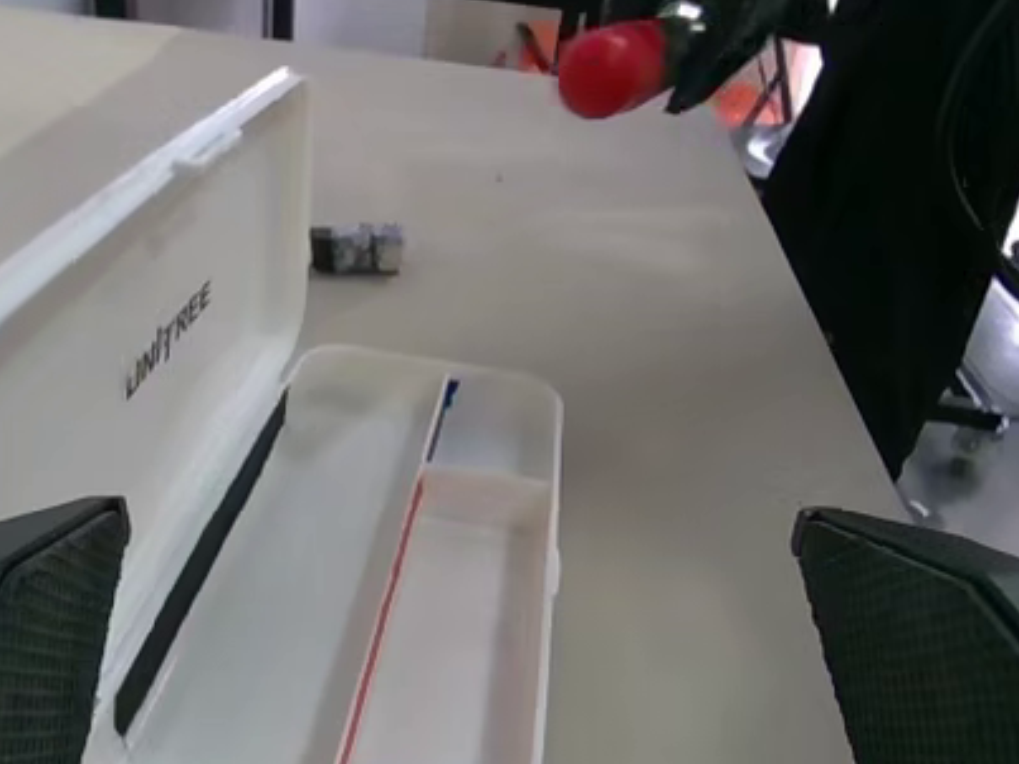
Using the case at 314,755 as the anchor, say whether the red cap at 613,67 is right or left of it in the image. Answer in JSON.
Answer: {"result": "right"}
Ignoring horizontal offset, is the red cap at 613,67 down or up from the case at 314,755 in the frame? Answer in JSON.
Answer: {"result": "up"}
From what you can see, is the red cap at 613,67 narrow enough to fit between fingers opened to 50 mm? Answer in JSON.
Answer: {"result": true}
